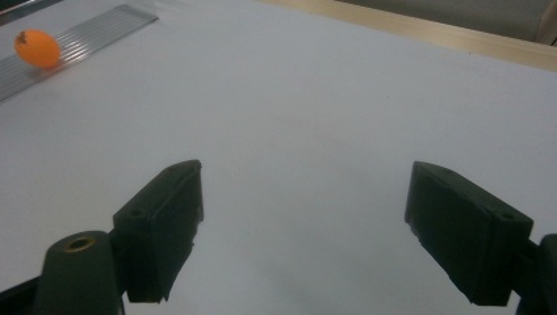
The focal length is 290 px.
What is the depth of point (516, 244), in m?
0.065
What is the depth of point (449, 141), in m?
0.235
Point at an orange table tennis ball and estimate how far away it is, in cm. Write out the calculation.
Position in the image: (36, 45)
Endpoints: (30, 62), (45, 33)
Size in pixels = sqrt((45 - 30)^2 + (62 - 33)^2) = 33 px
Real size: about 3.7 cm
Distance from the camera = focal length * real size / size in pixels = 290 * 3.7 / 33 = 32.5 cm
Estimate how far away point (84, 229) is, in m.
0.205
